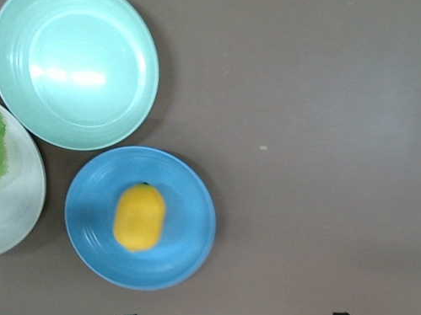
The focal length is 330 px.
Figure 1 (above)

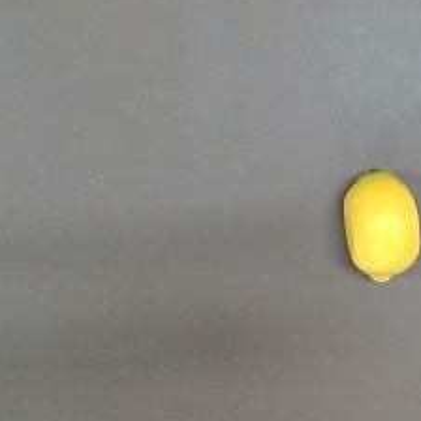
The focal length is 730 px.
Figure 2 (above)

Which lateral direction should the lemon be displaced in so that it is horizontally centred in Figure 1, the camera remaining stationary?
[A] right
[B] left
[A] right
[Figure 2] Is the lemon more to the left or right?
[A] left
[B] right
[B] right
